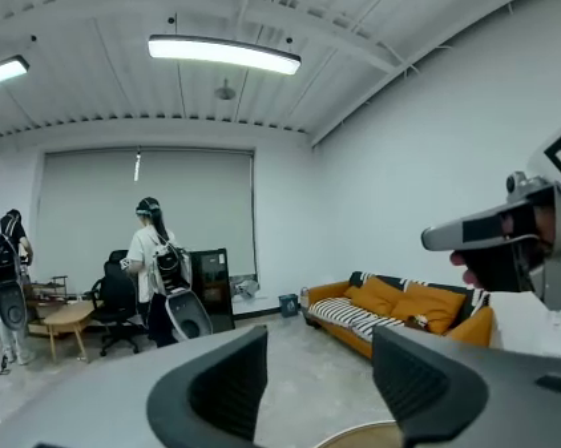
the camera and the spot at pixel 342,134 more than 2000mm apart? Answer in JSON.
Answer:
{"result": true}
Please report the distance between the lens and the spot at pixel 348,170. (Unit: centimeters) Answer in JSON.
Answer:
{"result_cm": 270.7}
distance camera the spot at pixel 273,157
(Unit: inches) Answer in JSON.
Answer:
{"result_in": 132.6}
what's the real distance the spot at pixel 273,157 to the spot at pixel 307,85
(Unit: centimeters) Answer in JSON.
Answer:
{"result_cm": 135.5}
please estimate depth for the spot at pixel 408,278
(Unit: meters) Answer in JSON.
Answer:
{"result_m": 1.726}
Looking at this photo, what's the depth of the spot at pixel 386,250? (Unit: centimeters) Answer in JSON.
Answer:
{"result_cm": 204.7}
